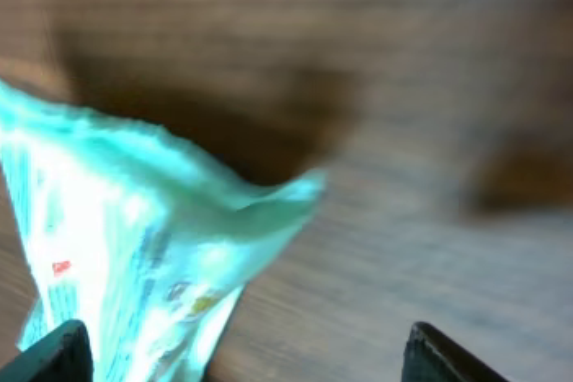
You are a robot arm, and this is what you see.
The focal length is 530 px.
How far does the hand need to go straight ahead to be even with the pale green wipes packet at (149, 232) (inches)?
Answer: Something like 0.8 in.
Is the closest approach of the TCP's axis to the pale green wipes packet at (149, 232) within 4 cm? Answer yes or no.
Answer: Yes.
